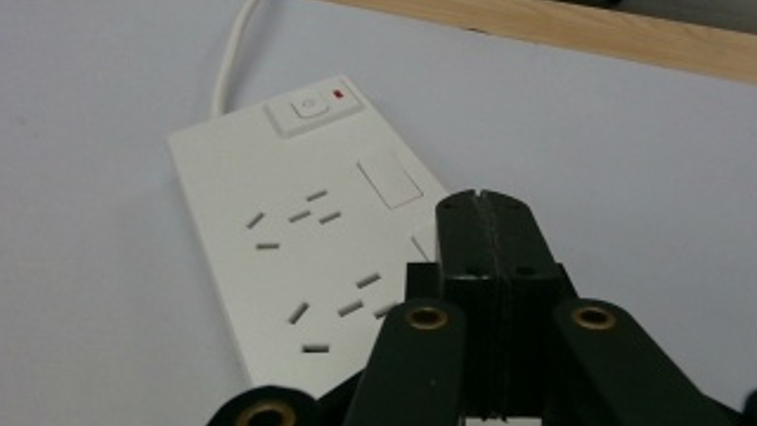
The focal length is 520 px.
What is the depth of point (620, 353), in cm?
6.3
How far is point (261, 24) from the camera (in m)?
0.330
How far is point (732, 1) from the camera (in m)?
1.593
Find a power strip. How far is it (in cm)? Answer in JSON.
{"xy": [292, 242], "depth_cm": 17.5}
